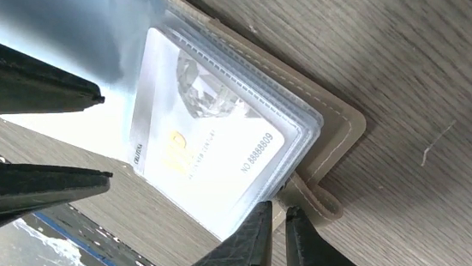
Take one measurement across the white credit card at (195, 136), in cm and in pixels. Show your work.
Physical size ~ 5.4 cm
Edges: (137, 90), (252, 182)
Apparent size = sqrt((252 - 137)**2 + (182 - 90)**2) = 147 px
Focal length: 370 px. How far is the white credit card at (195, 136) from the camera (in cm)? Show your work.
Distance from the camera = focal length * physical size / apparent size = 370 * 5.4 / 147 = 13.6 cm
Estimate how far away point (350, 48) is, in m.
0.10
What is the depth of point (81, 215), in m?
0.28
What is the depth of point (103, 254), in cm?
32.5
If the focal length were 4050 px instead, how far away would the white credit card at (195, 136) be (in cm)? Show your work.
Distance from the camera = focal length * physical size / apparent size = 4050 * 5.4 / 147 = 148.8 cm
